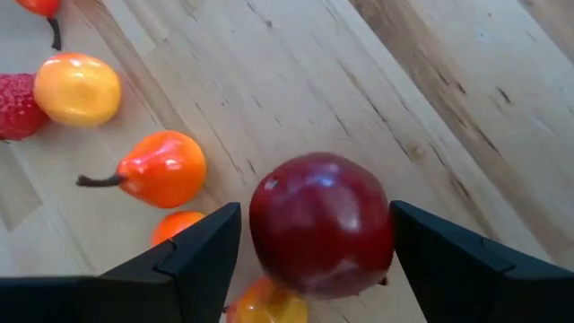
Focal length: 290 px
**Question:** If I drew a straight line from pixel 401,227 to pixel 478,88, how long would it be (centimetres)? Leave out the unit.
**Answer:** 6.1

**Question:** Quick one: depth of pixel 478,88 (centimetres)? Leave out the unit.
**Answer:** 10.8

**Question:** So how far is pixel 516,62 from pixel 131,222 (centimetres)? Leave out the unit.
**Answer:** 18.0

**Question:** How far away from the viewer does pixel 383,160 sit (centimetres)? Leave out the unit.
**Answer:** 11.7

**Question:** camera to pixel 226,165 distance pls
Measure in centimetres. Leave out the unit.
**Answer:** 13.2

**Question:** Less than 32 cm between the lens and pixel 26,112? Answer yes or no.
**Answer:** yes

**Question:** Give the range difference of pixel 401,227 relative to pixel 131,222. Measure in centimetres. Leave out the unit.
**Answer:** -4.9

